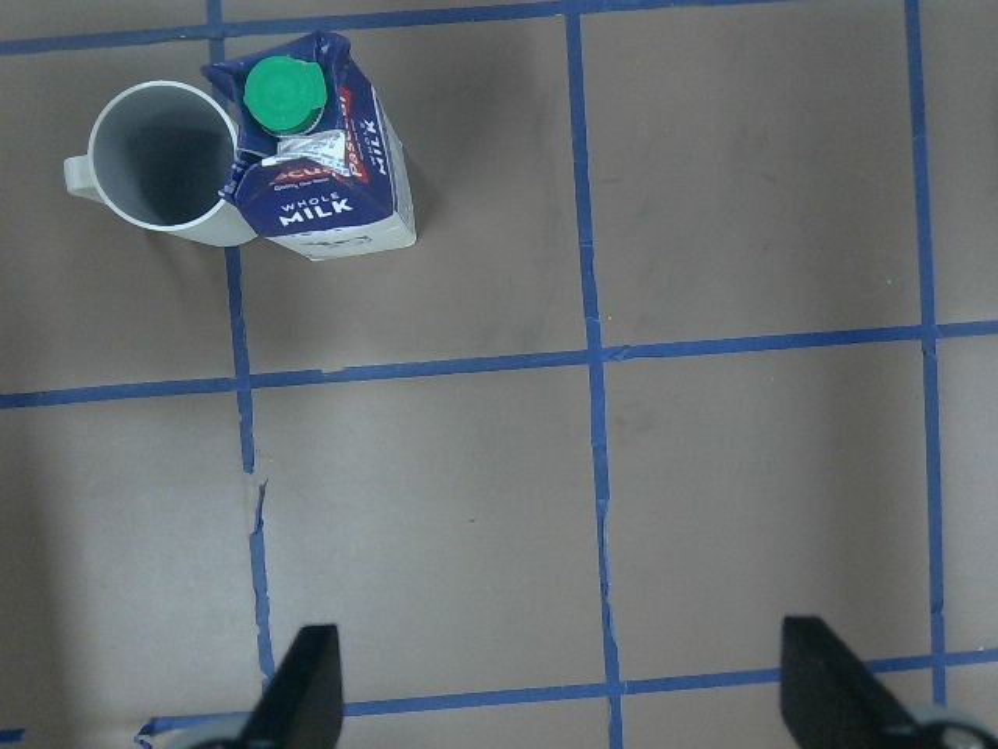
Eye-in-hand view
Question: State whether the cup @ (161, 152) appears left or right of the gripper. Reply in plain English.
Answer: Measured against the claw, the cup @ (161, 152) lies left.

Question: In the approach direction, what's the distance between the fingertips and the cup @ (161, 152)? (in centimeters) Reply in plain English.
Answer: The approach depth from the fingertips to the cup @ (161, 152) is about 32.2 centimeters.

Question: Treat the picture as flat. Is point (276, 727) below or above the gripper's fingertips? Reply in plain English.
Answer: Point (276, 727) appears below the gripper's fingertips in the picture.

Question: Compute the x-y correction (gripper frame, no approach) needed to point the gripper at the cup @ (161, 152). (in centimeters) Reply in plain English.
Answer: In the gripper's frame, pointing the fingers straight at the cup @ (161, 152) calls for a shift of 23.1 centimeters to the left and 16.5 centimeters up.

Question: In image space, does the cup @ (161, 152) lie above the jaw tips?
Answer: Yes.

